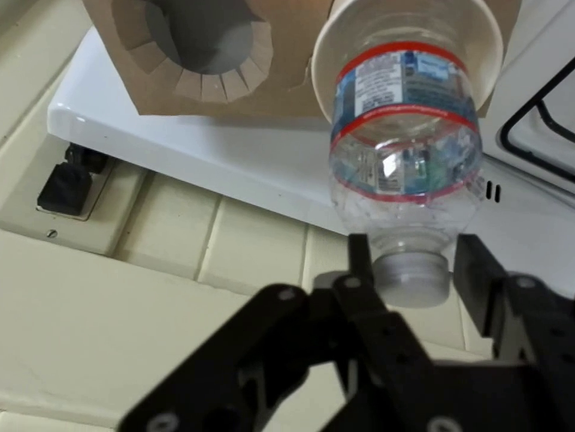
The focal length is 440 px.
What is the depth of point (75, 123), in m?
0.311
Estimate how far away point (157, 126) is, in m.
0.324
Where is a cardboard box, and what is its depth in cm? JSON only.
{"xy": [210, 56], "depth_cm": 25.1}
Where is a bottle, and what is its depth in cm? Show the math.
Position in the image: (404, 155)
Endpoints: (330, 161), (482, 154)
Apparent size = sqrt((482 - 330)**2 + (161 - 154)**2) = 152 px
Physical size ~ 5.7 cm
Depth = focal length * physical size / apparent size = 440 * 5.7 / 152 = 16.5 cm
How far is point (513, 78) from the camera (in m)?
0.362
